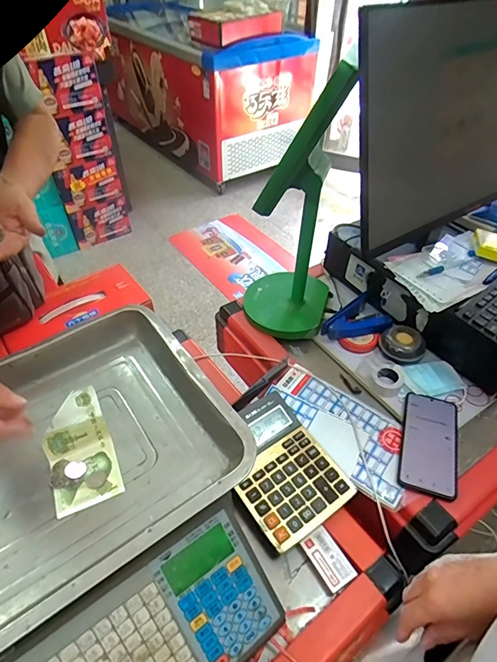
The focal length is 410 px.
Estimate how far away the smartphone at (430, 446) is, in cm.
60.1
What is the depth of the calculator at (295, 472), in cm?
56.8
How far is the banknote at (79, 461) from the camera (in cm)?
40.0
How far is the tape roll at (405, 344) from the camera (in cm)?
70.8
